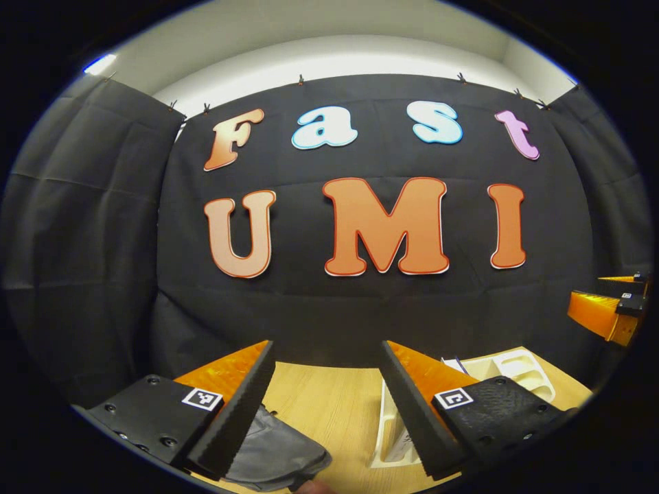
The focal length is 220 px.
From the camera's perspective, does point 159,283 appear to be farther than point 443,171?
Yes

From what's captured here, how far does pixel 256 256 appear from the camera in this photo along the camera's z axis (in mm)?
675

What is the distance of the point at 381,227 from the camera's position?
59.1 centimetres

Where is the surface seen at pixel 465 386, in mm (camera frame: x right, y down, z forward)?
(65, 74, 66)

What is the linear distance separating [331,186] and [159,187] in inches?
33.77

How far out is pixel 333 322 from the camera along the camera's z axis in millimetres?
633

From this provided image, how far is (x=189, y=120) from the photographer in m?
0.79

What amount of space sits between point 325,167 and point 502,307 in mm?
765

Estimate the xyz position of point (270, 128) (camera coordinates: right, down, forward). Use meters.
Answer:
(-0.214, -0.500, 0.674)

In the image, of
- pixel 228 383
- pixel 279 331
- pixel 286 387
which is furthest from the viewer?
pixel 279 331

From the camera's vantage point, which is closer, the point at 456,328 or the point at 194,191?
the point at 456,328

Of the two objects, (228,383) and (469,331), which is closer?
(228,383)

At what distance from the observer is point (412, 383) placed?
8.1 cm

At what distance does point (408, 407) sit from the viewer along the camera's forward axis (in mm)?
71

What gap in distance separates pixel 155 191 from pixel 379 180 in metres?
1.00

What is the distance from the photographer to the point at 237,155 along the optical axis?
2.304 ft

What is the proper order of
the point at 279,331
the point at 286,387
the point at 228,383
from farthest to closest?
the point at 279,331
the point at 286,387
the point at 228,383

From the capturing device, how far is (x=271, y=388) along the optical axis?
50.7cm

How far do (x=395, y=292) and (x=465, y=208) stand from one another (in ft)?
1.17

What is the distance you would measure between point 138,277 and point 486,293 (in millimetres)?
1333

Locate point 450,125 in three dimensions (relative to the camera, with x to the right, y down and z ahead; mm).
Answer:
(423, -478, 555)

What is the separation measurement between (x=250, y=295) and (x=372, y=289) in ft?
1.33

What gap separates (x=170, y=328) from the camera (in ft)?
2.46
